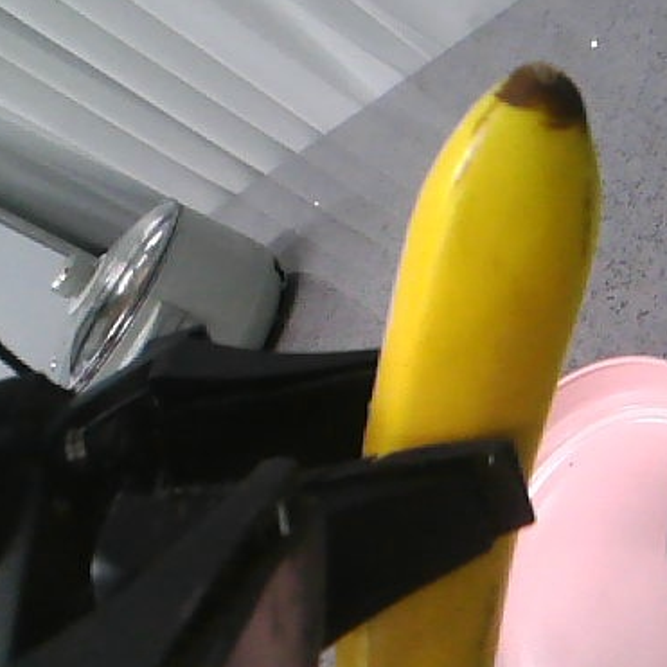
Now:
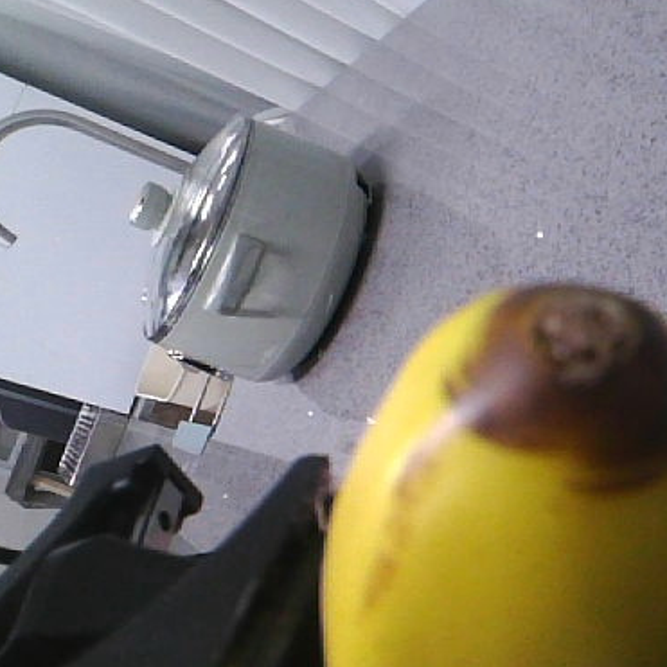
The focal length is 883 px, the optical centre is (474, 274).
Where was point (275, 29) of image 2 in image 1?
[200, 137]
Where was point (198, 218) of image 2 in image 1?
[114, 291]
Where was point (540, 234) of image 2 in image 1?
hidden
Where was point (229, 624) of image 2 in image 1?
on the gripper
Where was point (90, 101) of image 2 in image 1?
out of view
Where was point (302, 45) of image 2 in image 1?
[223, 154]
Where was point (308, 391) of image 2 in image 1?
hidden
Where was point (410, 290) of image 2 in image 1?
hidden
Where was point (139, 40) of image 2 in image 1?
[62, 137]
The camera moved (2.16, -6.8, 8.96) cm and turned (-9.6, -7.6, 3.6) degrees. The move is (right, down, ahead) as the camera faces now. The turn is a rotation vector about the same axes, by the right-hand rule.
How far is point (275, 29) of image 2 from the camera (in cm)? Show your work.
Match in image 1: (200, 137)
Lens distortion: small
Corrected for the turn = (200, 137) rotated by (9.6, 7.6, -3.6) degrees = (303, 1)
Parallax in x = 303 - 275 = 28 px
Pixels from centre = 303 - 474 = -171 px
Depth = (focal length * move right - pixels from centre * move ahead) / parallax = (883 * 2.16 - (-171) * 8.96) / 28 = (1907.28 - (-1532.16)) / 28 = 3439.44 / 28 = 122.8 cm
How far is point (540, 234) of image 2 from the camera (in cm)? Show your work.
Match in image 1: hidden, so can't triangulate
Depth by eye ≈ 56.7 cm
